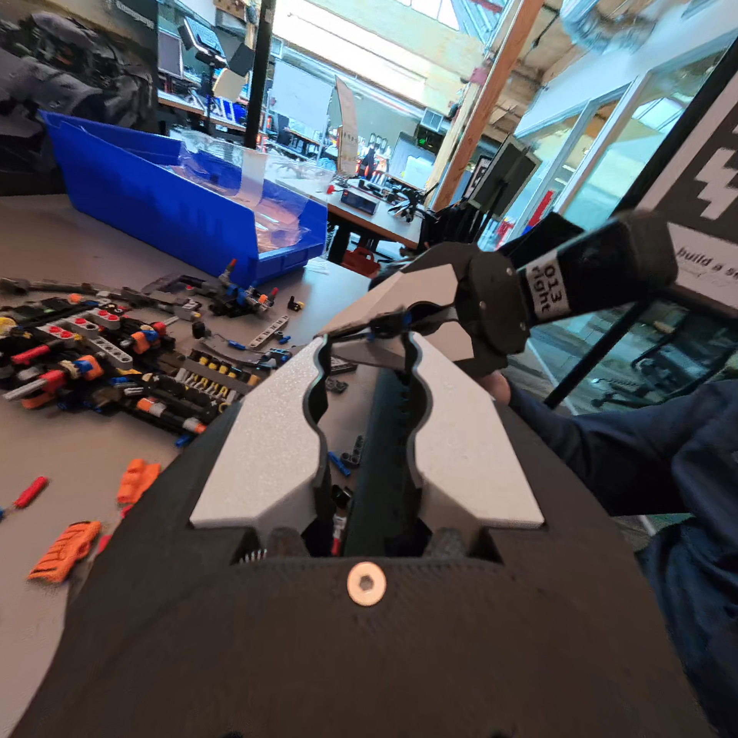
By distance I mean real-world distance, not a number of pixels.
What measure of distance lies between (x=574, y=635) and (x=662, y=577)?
1.157 ft

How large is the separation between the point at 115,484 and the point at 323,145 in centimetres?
584.2

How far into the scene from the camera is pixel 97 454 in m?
0.183

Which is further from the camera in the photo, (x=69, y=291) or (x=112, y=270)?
(x=112, y=270)

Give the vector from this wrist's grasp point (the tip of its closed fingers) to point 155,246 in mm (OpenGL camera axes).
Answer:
(-280, 145, -254)

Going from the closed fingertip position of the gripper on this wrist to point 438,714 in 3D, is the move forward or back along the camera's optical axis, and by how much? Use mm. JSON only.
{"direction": "back", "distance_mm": 114}

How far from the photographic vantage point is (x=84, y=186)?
0.388 meters

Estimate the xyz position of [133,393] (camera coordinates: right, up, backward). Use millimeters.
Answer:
(-149, -15, -196)

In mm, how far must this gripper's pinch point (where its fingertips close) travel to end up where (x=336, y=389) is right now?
161

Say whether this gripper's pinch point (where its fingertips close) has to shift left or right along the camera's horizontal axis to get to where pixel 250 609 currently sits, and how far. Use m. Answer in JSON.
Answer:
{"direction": "left", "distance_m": 0.018}

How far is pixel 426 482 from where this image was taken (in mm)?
69

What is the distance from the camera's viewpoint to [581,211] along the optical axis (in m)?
3.573

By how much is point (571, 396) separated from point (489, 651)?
9.498 feet

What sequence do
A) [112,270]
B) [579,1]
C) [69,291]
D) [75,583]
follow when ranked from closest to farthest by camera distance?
[75,583] < [69,291] < [112,270] < [579,1]

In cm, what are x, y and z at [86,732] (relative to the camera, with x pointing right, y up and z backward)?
(-3.3, -4.3, -3.6)

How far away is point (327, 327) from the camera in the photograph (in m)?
0.160

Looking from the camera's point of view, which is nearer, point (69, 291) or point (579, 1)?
point (69, 291)

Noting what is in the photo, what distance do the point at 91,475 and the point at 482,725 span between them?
0.715 feet

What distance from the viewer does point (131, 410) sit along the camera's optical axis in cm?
20.5

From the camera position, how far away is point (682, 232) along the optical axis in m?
0.463

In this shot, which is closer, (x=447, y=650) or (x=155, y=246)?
(x=447, y=650)

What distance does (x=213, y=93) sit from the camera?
100.09 inches

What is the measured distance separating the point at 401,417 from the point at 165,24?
7.347 meters

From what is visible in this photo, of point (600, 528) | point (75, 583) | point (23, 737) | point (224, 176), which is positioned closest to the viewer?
point (23, 737)

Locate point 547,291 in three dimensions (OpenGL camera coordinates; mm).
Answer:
(119, 51, -205)

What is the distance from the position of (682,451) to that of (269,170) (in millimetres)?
654

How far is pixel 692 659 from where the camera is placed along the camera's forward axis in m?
0.206
